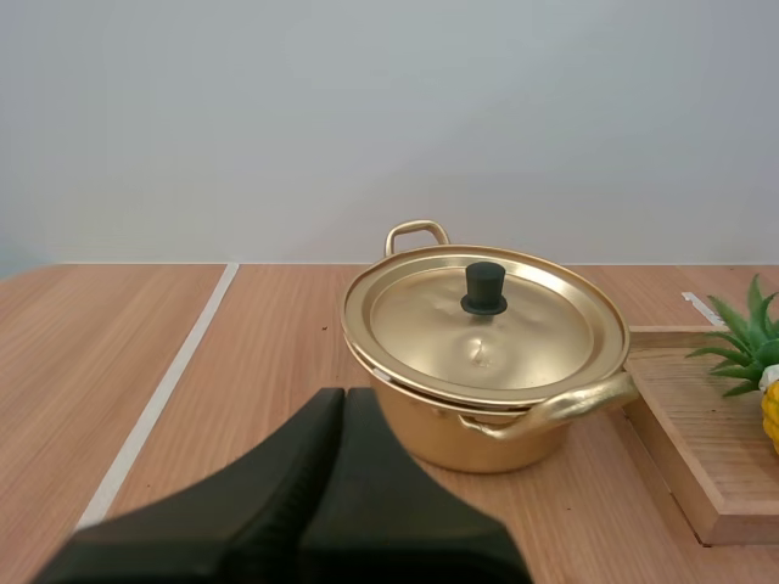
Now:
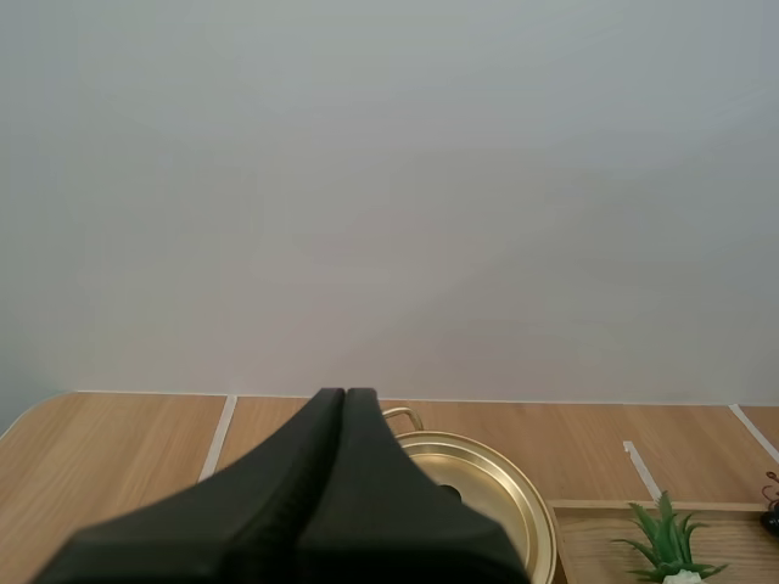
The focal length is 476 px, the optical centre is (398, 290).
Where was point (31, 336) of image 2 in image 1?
[7, 191]
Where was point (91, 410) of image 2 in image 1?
[77, 277]
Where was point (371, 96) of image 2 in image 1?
out of view
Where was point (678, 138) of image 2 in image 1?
out of view
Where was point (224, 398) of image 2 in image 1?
[224, 266]
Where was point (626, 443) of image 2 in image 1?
[685, 294]
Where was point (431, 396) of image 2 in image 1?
hidden
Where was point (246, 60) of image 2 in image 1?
out of view
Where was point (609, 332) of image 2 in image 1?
[658, 165]
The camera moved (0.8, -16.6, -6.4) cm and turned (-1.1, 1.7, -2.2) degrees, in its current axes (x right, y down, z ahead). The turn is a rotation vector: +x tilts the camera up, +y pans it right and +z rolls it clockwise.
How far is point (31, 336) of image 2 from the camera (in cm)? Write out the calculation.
Same point in image 1: (7, 191)
Lens distortion: small
With the camera's turn undone = (7, 191) rotated by (1.1, -1.7, 2.2) degrees = (-15, 163)
Parallax in y = 163 - 336 = -173 px
Pixels from centre = 163 - 290 = -127 px
Depth = (focal length × move down - pixels from centre × move ahead) / parallax = (476 × (-16.6) - (-127) × (-6.4)) / (-173) = (-7901.6 - 812.8) / (-173) = -8714.4 / (-173) = 50.4 cm
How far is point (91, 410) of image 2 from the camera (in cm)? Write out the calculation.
Same point in image 1: (77, 277)
Lens distortion: small
With the camera's turn undone = (77, 277) rotated by (1.1, -1.7, 2.2) degrees = (57, 255)
Parallax in y = 255 - 410 = -155 px
Pixels from centre = 255 - 290 = -35 px
Depth = (focal length × move down - pixels from centre × move ahead) / parallax = (476 × (-16.6) - (-35) × (-6.4)) / (-155) = (-7901.6 - 224) / (-155) = -8125.6 / (-155) = 52.4 cm
